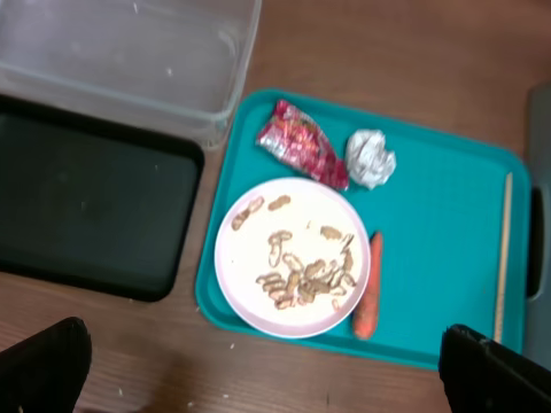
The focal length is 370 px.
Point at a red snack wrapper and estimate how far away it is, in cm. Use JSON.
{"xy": [292, 137], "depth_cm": 47.1}
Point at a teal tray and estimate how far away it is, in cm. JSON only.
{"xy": [434, 210], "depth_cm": 49.6}
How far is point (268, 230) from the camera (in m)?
0.45
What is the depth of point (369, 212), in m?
0.48
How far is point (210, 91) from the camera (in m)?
0.48
